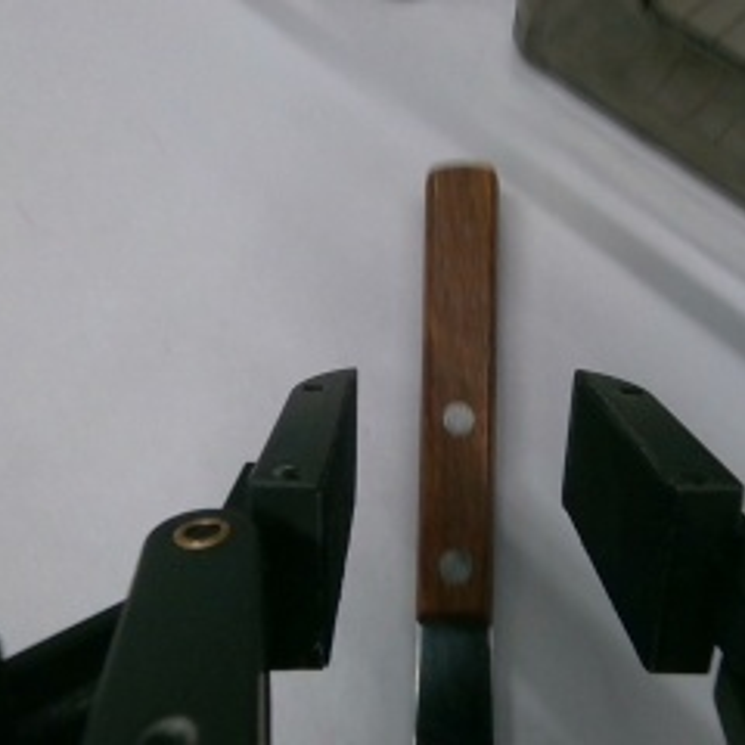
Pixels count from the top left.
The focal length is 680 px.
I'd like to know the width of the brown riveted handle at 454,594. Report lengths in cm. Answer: Around 1.3 centimetres, I'd say.
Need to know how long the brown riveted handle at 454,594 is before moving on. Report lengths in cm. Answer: Roughly 9.3 centimetres at its longest.
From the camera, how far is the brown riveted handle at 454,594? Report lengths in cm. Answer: I'd say 11.7 centimetres.
